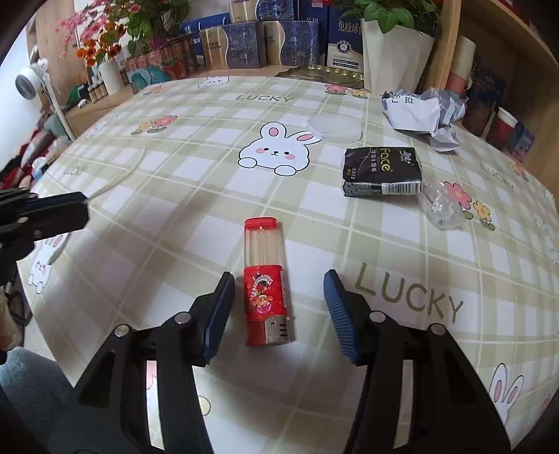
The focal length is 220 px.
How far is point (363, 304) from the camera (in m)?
0.09
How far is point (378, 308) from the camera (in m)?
0.12
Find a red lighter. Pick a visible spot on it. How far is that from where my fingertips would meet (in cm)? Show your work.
Where the fingertips would meet: at (281, 283), depth ≈ 12.9 cm
Red lighter: at (265, 292), depth ≈ 11.5 cm
Forward = object depth - fingertip depth = 11.5 - 12.9 = -1.4 cm
Right of the fingertips ≈ -0.9 cm
Down from the fingertips ≈ 0.1 cm
Distance = sqrt(forward^2 + right^2 + down^2) = sqrt((-1.4)^2 + (-0.9)^2 + 0.1^2) = 1.7 cm
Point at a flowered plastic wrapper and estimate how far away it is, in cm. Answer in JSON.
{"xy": [437, 205], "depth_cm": 14.0}
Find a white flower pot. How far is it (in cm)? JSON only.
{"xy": [394, 57], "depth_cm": 28.8}
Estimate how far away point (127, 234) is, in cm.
15.0
